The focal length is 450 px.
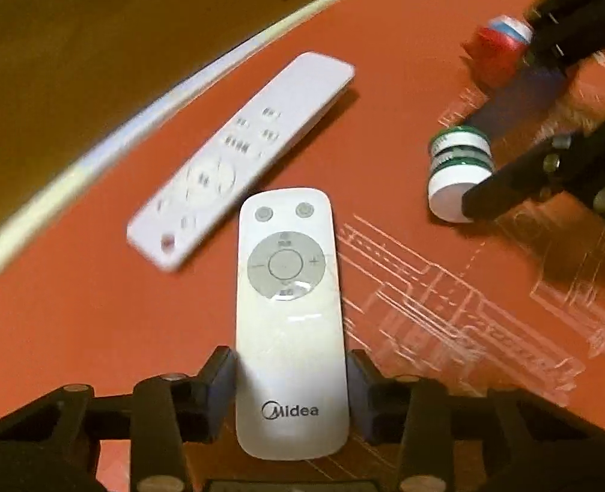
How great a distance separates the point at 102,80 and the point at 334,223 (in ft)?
0.482

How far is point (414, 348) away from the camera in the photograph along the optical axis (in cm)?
17.6

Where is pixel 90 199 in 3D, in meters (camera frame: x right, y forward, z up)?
(-0.116, 0.227, 0.026)

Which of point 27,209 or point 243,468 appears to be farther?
point 27,209

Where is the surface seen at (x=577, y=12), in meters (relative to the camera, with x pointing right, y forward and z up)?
(0.110, 0.136, 0.093)

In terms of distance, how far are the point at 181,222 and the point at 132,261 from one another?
0.032 metres

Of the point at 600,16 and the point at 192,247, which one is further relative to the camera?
the point at 192,247

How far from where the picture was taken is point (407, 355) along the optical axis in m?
0.174

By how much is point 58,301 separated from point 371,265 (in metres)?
0.151

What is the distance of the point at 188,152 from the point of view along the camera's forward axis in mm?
238

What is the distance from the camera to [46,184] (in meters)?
0.227

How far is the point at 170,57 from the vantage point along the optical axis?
0.800ft

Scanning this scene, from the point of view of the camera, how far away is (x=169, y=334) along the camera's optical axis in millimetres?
185

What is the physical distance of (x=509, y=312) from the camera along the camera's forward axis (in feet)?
0.591

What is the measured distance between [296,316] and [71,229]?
13.7 cm

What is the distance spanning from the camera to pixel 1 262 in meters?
0.209

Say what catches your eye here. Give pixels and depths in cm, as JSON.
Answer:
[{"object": "longer white remote", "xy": [239, 157], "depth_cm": 21.4}, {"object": "white Midea remote", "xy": [288, 319], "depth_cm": 16.4}, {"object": "red mat", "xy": [77, 349], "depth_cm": 18.4}]

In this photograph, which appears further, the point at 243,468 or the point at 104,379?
the point at 104,379
